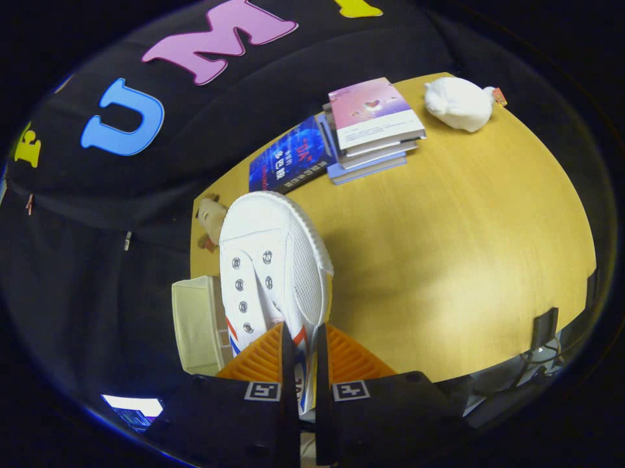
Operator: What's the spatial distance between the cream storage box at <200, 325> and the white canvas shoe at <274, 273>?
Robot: That's roughly 48.9 cm.
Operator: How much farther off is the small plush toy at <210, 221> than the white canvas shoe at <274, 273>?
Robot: Roughly 46.5 cm farther from the camera.
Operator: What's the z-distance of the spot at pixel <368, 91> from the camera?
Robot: Around 36.6 cm.
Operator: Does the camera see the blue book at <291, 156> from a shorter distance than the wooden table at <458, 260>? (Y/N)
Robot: N
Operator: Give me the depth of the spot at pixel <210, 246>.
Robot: Its depth is about 61.5 cm.
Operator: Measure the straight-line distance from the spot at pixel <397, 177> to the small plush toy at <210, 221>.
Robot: Best guess: 53.1 cm.
